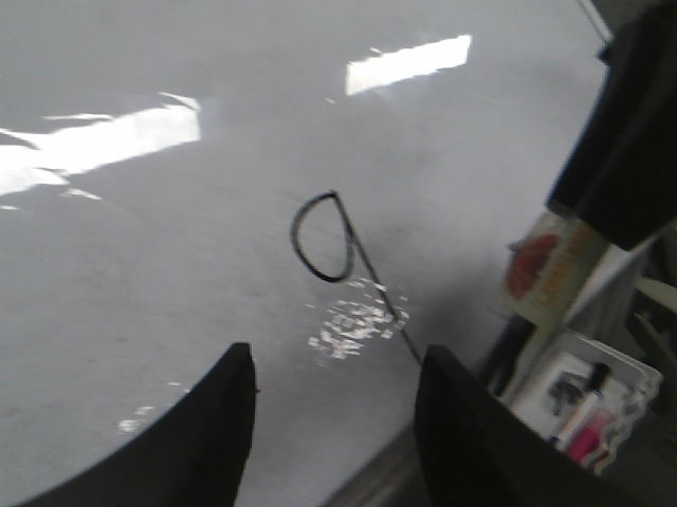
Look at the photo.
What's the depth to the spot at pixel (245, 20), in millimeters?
290 mm
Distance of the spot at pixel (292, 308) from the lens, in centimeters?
24.3 cm
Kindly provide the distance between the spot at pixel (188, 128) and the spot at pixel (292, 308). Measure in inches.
3.9 in
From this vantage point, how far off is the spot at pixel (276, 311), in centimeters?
23.8 cm
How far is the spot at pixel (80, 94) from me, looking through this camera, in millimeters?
226 mm
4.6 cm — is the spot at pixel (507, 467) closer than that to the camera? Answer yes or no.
no
